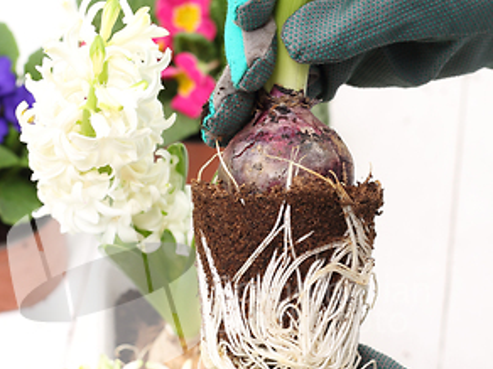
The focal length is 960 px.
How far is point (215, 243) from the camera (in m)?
0.479
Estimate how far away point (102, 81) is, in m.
0.435
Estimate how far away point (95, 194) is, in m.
0.457
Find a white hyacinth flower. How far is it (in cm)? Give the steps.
Position in the image: (105, 132)
Endpoints: (85, 0), (122, 240)
Size in the image = √((122 - 85)² + (240 - 0)²) = 243 px
Physical size ≈ 11.2 cm
Distance = focal length × physical size / size in the image = 960 × 11.2 / 243 = 44.2 cm
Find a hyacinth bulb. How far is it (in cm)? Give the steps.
Position in the image: (284, 147)
Endpoints: (222, 154), (341, 140)
Size in the image = √((341 - 222)² + (154 - 140)²) = 120 px
Physical size ≈ 6.0 cm
Distance = focal length × physical size / size in the image = 960 × 6.0 / 120 = 48.0 cm
